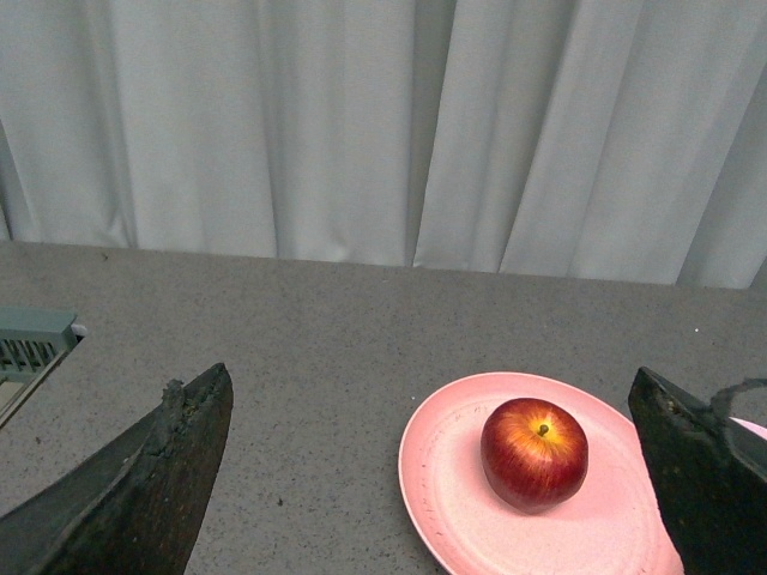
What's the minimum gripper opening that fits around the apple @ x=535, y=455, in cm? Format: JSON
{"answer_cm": 7.7}
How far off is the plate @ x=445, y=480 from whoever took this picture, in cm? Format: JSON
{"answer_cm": 39.4}
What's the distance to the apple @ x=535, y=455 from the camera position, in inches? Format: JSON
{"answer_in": 13.5}
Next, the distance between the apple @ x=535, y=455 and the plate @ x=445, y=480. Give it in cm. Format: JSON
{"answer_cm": 8.6}
